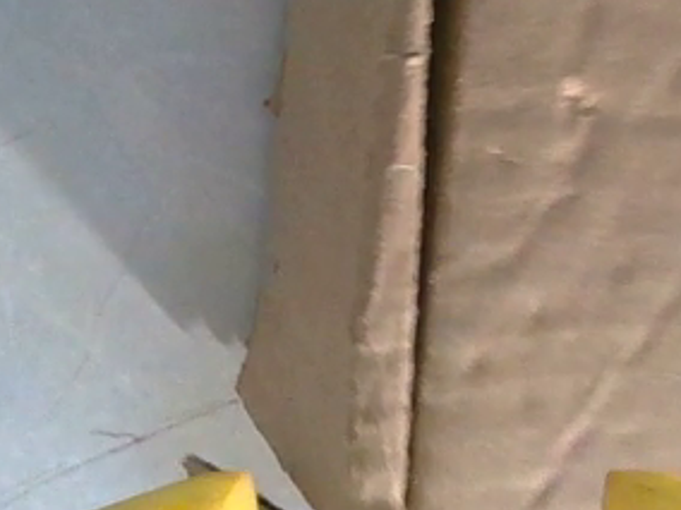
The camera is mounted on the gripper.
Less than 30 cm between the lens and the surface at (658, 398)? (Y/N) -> Y
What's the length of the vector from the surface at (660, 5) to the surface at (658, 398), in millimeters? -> roughly 55 mm
